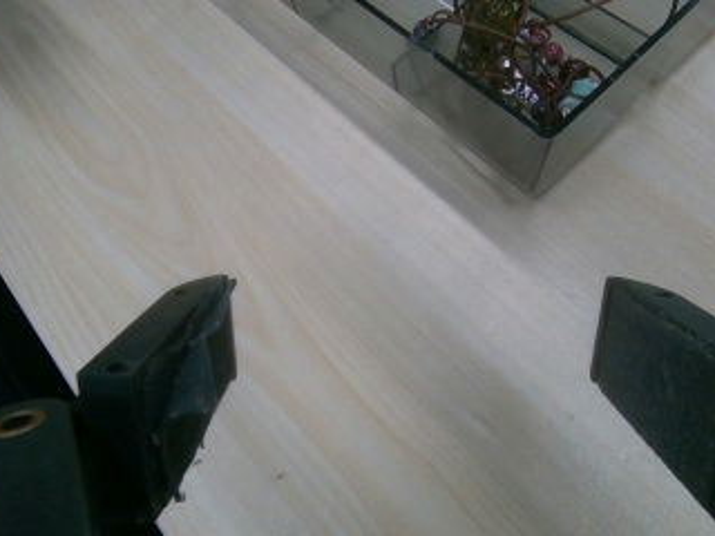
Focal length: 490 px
[request] I'd like the distance from the camera to the point near (519, 52).
[reply] I'd estimate 169 millimeters.
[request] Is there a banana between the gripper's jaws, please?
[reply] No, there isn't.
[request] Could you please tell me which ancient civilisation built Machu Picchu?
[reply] The Inca civilisation.
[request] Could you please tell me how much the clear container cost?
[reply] Sorry, the photo can't show that.
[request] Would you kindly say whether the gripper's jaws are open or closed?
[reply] They are open.
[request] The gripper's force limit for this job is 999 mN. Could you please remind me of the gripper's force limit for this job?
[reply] 999 mN
